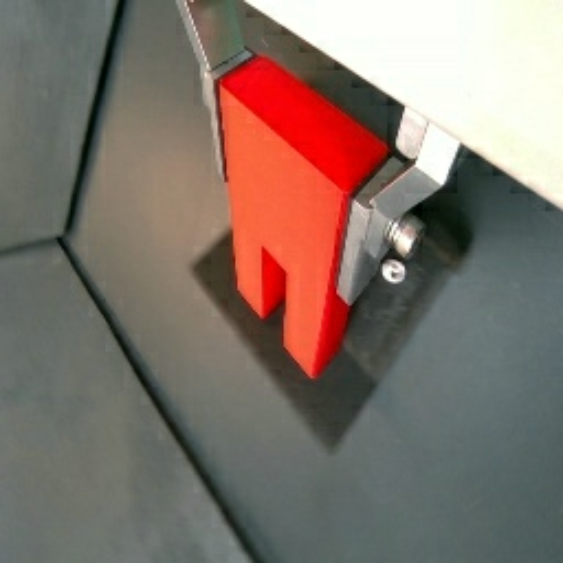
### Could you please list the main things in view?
Notched block, metal gripper jaws, grey panels

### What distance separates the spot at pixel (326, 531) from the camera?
about 23.0 centimeters

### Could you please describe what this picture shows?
A metal gripper holds a red block with a notch in its end above a dark grey panelled surface.

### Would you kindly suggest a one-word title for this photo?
Grasped

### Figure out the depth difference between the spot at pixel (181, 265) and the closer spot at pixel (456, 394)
about 9.4 centimeters

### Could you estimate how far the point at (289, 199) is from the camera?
about 13.5 centimeters

